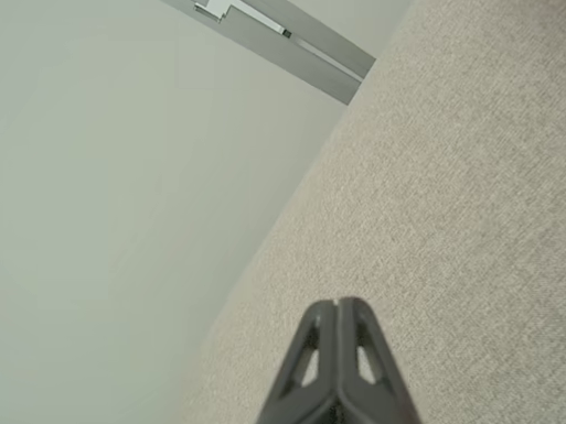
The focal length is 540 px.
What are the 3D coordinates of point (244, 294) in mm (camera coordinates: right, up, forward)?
(-33, -74, 480)

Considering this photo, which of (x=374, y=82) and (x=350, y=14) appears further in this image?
(x=350, y=14)

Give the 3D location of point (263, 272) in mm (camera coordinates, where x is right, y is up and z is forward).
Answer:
(-16, -52, 458)

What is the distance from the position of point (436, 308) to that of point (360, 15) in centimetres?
58.4

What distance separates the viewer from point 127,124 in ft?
2.585

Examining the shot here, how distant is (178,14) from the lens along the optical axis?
72.4 centimetres

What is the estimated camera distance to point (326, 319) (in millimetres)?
95

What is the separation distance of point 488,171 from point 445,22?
14.6 cm

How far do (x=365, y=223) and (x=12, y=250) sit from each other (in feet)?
2.405

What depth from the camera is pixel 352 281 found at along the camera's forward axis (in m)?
0.301

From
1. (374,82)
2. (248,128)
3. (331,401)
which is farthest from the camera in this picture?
(248,128)

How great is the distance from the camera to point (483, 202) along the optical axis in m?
0.230

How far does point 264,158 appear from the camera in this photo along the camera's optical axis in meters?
0.820

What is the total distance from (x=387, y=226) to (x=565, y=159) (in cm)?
10.8

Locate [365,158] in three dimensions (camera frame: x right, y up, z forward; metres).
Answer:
(0.055, 0.035, 0.362)

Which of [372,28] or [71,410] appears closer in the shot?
[372,28]

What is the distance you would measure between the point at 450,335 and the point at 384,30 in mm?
601

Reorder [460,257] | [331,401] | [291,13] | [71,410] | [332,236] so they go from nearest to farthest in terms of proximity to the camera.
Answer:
[331,401] < [460,257] < [332,236] < [291,13] < [71,410]

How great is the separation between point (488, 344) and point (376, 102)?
0.765 ft

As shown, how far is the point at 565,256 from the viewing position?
18.2 centimetres

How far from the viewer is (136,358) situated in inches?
39.38

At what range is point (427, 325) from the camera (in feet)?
0.752

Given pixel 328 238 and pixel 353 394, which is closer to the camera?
pixel 353 394
